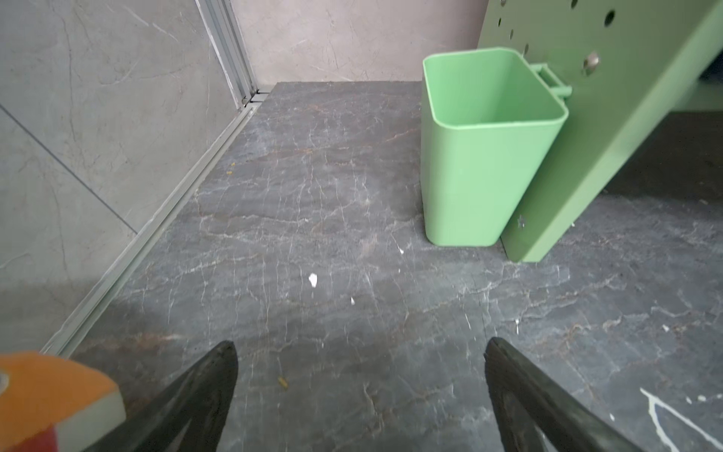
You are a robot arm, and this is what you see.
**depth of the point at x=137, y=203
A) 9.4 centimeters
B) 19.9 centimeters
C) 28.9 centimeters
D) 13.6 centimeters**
C

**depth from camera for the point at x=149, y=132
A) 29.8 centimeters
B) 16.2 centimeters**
A

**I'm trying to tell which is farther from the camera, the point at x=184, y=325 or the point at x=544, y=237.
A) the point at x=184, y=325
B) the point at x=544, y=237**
A

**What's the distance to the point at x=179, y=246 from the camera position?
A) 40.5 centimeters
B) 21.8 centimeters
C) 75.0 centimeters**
B

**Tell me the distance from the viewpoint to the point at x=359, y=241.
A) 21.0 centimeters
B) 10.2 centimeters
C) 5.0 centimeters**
A

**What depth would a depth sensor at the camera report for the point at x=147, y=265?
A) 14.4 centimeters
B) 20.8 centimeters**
B

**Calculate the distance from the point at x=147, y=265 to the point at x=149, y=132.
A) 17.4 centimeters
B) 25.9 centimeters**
A

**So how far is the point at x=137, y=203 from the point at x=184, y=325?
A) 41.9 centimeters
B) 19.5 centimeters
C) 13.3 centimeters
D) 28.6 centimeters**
B

